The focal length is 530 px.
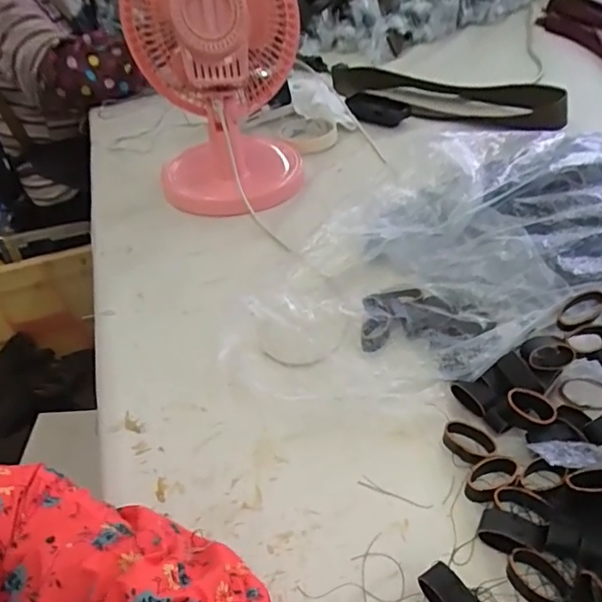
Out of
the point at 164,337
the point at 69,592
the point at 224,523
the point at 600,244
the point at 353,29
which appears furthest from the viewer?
the point at 353,29

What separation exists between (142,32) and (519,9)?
37.30 inches

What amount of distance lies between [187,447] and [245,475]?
0.188 ft

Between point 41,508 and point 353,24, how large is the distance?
1.159m

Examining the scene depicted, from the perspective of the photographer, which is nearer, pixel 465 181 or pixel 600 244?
pixel 600 244

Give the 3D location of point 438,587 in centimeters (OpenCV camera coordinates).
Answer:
(8.2, 17.2, 29.2)

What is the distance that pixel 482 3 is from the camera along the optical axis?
4.077 ft

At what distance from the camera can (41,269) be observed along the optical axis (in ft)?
3.897

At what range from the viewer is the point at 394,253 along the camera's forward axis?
0.541 metres

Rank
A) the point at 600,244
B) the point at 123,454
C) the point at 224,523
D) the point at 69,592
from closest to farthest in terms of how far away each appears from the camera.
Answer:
the point at 69,592, the point at 224,523, the point at 123,454, the point at 600,244

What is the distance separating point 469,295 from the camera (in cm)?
48.3

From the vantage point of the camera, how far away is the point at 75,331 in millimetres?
1245

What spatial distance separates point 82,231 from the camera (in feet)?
4.452

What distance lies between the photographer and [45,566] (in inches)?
10.69

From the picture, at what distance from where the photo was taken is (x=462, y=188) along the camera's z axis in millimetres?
556

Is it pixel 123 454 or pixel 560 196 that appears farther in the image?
pixel 560 196

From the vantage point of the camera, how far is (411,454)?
39.1cm

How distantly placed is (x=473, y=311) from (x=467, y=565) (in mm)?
223

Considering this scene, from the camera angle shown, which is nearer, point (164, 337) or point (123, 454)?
point (123, 454)

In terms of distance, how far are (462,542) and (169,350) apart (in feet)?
1.059

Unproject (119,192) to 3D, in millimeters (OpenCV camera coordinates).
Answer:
(-241, -138, 755)

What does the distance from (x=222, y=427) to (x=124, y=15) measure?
1.724 ft

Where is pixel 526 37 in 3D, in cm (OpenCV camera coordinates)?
(46.1, -52.4, 113.6)
